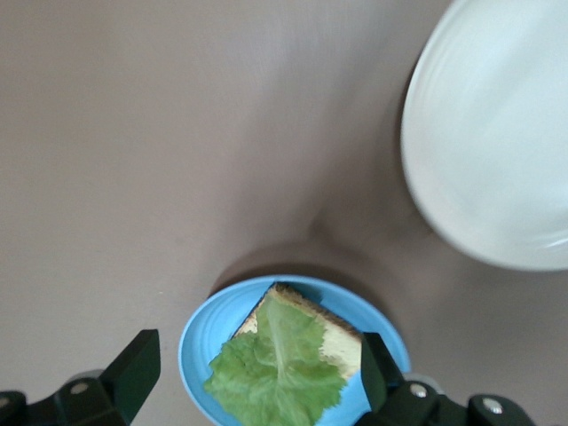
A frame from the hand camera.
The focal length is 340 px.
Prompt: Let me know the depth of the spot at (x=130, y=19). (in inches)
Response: 9.1 inches

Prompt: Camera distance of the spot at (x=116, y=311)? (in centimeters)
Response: 32.4 centimeters

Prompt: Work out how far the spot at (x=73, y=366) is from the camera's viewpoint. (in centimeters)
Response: 35.8 centimeters

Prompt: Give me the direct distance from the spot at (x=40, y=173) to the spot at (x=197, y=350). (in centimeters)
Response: 20.0 centimeters

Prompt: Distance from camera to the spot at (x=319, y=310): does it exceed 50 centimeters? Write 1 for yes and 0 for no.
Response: 0

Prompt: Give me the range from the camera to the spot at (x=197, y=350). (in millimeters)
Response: 305 millimeters

